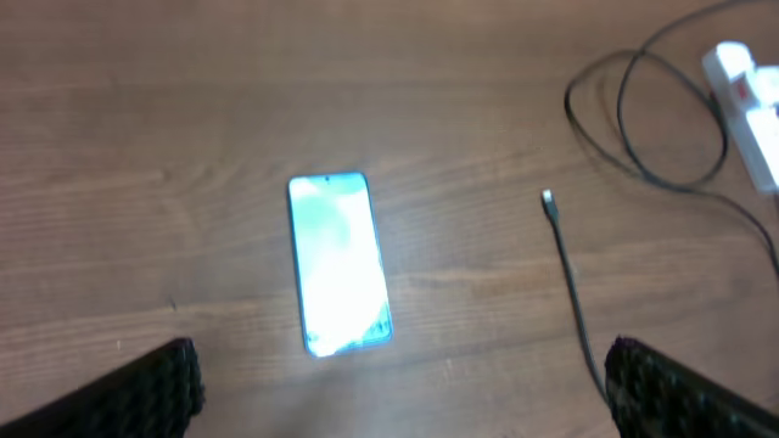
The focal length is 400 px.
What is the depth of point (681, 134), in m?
0.51
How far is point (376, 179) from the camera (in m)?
0.40
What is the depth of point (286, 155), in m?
0.38
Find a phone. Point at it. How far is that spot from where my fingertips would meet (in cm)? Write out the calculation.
Where the fingertips would meet: at (386, 359), depth ~ 9.5 cm
Phone: at (342, 285), depth ~ 35.1 cm
Ahead = object depth - fingertip depth = 35.1 - 9.5 = 25.6 cm
Right of the fingertips ~ -4.1 cm
Down from the fingertips ~ 2.4 cm
Straight-line distance = sqrt(ahead**2 + right**2 + down**2) = sqrt(25.6**2 + (-4.1)**2 + 2.4**2) = 26.0 cm
